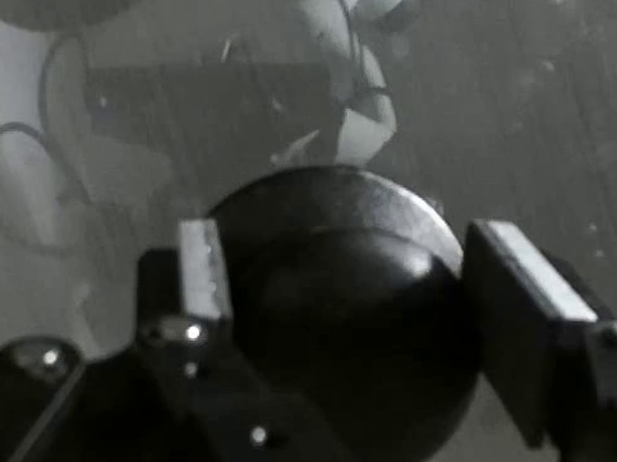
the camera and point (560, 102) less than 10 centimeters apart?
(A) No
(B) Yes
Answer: (A)
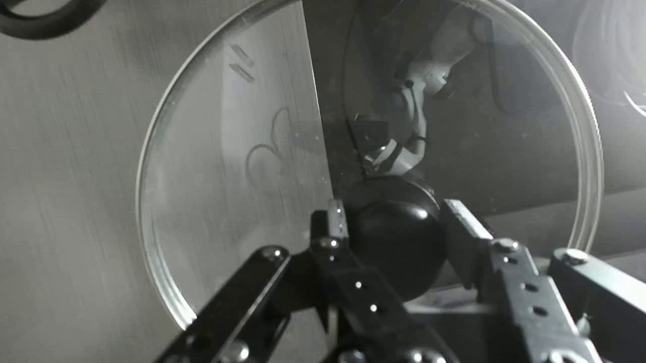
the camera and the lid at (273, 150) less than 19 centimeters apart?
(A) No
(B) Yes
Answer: (A)
